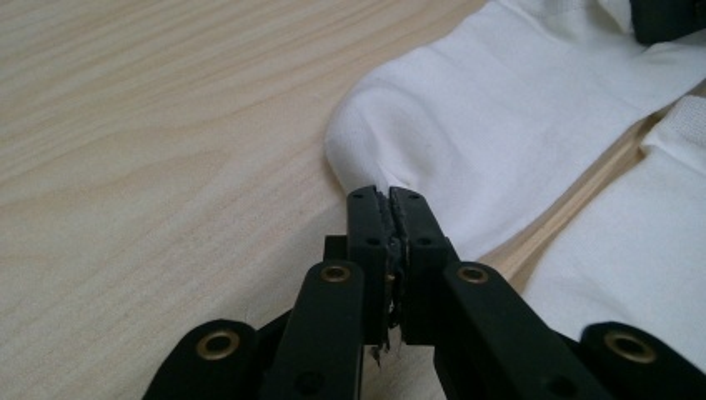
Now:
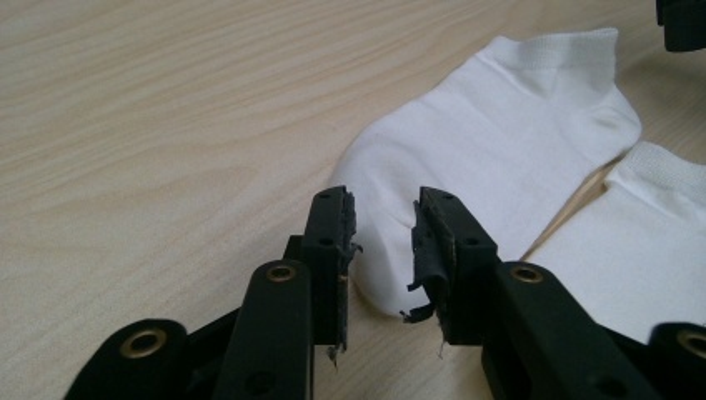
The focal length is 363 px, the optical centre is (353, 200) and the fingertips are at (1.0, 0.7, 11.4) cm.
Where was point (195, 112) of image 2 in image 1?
[158, 90]
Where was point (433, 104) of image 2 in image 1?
[444, 51]
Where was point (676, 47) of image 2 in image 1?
out of view
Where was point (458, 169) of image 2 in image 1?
[469, 123]
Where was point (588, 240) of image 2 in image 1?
[624, 217]
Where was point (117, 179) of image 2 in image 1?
[67, 173]
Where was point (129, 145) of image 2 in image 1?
[80, 133]
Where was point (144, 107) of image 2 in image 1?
[98, 88]
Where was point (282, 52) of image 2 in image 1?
[258, 16]
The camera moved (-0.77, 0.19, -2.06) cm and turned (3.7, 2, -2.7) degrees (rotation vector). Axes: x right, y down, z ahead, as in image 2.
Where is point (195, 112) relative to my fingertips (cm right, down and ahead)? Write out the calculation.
In image 1: (158, 90)
Lens distortion: small
Without the rotation = (158, 90) rotated by (-3.7, -2, 2.7) degrees = (150, 104)
Shift in x = 150 − 195 = -45 px
Pixels from centre = 150 − 353 = -203 px
Depth = (focal length × move right − pixels from centre × move ahead) / shift = (363 × (-0.77) − (-203) × (-2.06)) / (-45) = (-279.51 − 418.18) / (-45) = -697.69 / (-45) = 15.5 cm
Right of the camera = (x − centre x) × depth / focal length = (195 − 353) × 15.5 / 363 = -6.7 cm
Down from the camera = (y − centre y) × depth / focal length = (112 − 200) × 15.5 / 363 = -3.8 cm
Offset = (right, down, depth) − fingertips = (-6.7, -3.8, 15.5) − (1.0, 0.7, 11.4) = (-7.7, -4.5, 4.1) cm
Is that point where the fingertips would close? no
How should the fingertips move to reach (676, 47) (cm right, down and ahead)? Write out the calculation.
In image 1: out of view, so can't triangulate
Depth ≈ 18.0 cm
Right of the camera ≈ 16.2 cm
Down from the camera ≈ -7.6 cm
Offset = (right, down, depth) − fingertips = (16.2, -7.6, 18.0) − (1.0, 0.7, 11.4) = (15.2, -8.3, 6.6) cm
Is that point where the fingertips would close? no
